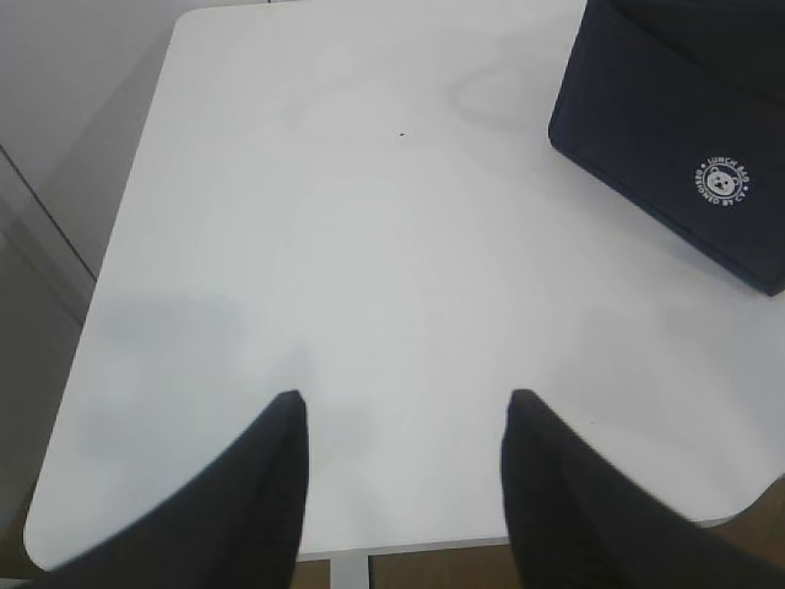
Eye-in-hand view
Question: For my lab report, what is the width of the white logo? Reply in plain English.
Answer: About 30 mm.

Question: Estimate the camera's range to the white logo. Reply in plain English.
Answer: It's roughly 356 mm from the lens.

